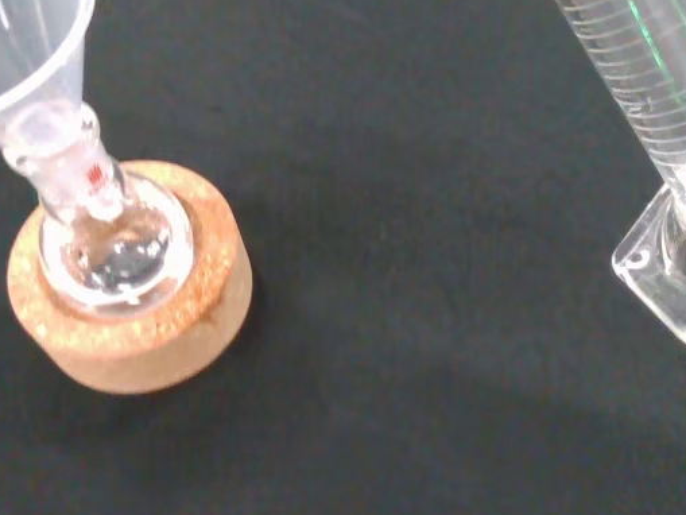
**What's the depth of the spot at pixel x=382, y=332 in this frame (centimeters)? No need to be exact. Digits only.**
29

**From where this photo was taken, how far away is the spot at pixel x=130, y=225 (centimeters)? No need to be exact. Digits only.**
26

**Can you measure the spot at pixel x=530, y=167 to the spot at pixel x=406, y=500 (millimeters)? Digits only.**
142

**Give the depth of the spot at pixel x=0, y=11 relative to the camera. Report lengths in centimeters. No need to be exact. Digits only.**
22

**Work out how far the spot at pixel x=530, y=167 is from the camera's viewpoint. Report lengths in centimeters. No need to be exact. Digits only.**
33

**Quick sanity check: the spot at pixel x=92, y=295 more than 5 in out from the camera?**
Yes

